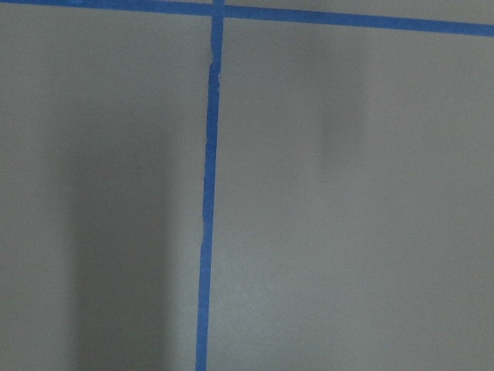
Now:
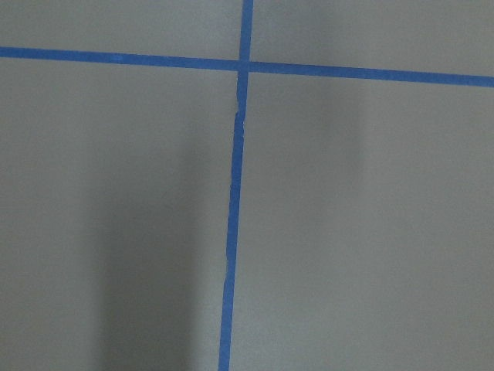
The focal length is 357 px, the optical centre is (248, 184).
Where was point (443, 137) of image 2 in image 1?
[433, 91]
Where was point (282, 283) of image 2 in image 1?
[261, 245]
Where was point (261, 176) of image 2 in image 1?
[238, 134]
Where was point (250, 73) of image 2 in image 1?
[225, 19]
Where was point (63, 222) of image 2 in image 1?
[27, 184]
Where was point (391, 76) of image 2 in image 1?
[381, 23]
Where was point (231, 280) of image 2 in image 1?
[209, 243]
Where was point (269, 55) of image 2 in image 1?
out of view
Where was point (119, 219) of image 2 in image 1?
[87, 181]
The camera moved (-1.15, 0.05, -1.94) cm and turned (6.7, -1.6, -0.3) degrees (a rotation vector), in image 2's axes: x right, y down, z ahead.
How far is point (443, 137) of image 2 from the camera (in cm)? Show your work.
Same point in image 1: (433, 91)
Lens distortion: small
Corrected for the turn = (433, 91) rotated by (-6.7, 1.6, 0.3) degrees = (442, 134)
Shift in y = 134 - 137 = -3 px, too small to triangulate
Depth by eye ≈ 34.1 cm
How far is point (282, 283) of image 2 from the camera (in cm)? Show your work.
Same point in image 1: (261, 245)
Lens distortion: small
Corrected for the turn = (261, 245) rotated by (-6.7, 1.6, 0.3) degrees = (271, 289)
Shift in x = 271 - 282 = -11 px
Pixels from centre = 271 - 248 = 23 px
Depth = (focal length * move right - pixels from centre * move ahead) / shift = (357 * (-1.15) - 23 * (-1.94)) / (-11) = (-410.55 - (-44.62)) / (-11) = -365.93 / (-11) = 33.3 cm
